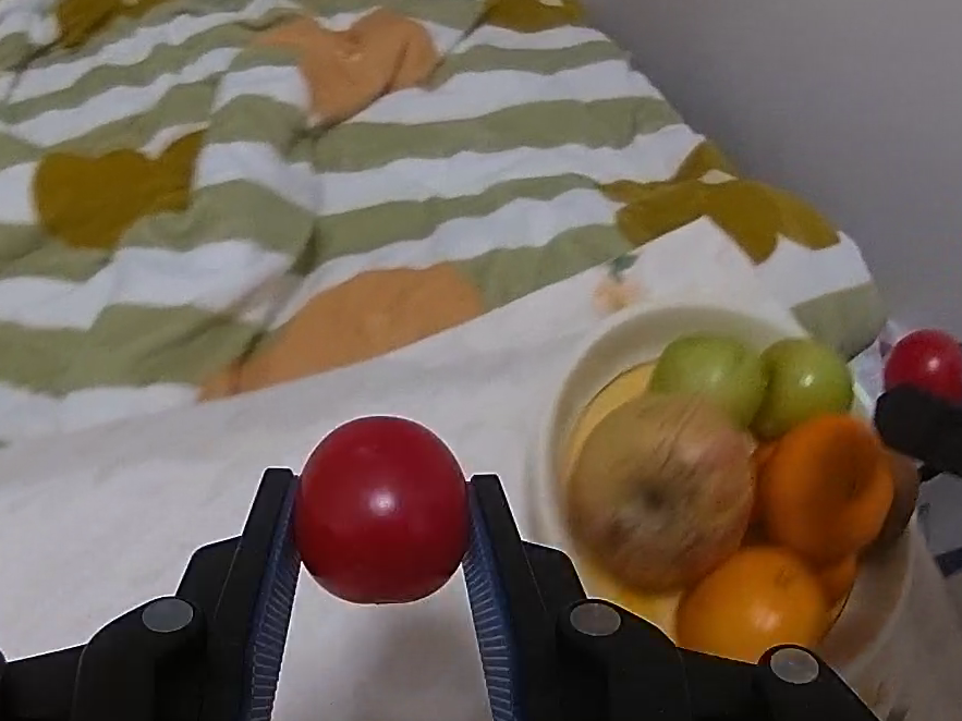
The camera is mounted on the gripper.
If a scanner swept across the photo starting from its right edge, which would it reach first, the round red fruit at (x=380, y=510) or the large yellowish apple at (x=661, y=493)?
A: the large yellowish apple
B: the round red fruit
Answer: A
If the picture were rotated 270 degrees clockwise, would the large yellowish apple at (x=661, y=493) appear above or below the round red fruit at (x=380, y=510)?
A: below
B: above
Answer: B
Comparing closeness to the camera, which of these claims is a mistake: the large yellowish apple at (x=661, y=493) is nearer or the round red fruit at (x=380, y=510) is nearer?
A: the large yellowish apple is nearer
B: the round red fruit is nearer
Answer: A
